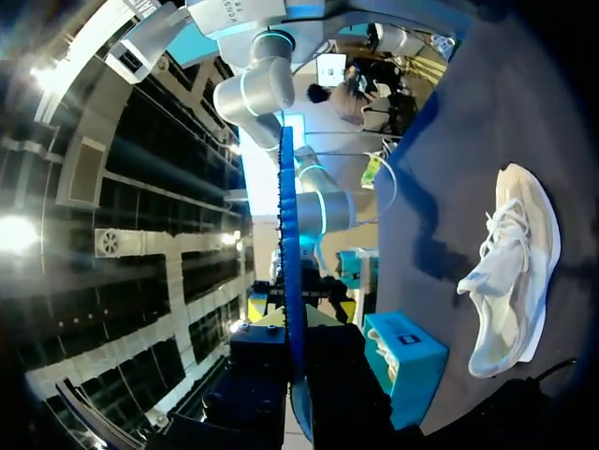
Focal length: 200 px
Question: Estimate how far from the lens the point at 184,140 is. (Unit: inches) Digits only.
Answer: 150.4

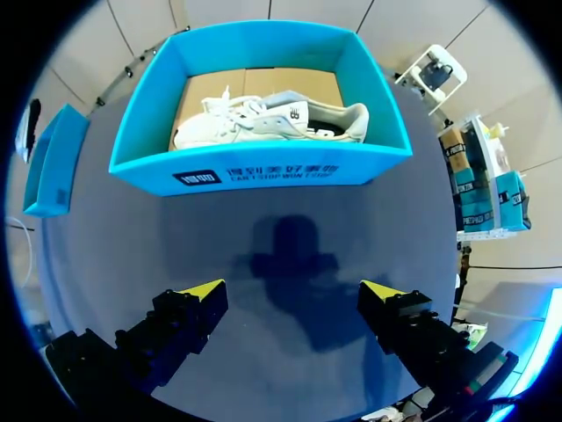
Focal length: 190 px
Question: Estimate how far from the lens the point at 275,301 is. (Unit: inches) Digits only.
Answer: 10.9

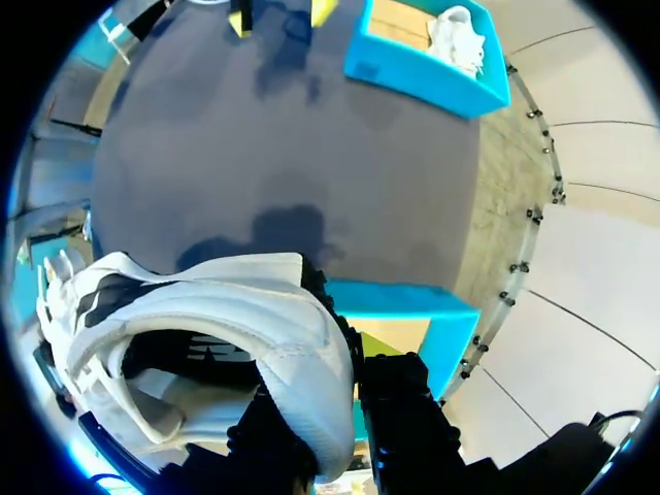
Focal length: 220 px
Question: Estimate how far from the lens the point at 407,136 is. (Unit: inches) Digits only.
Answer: 14.5

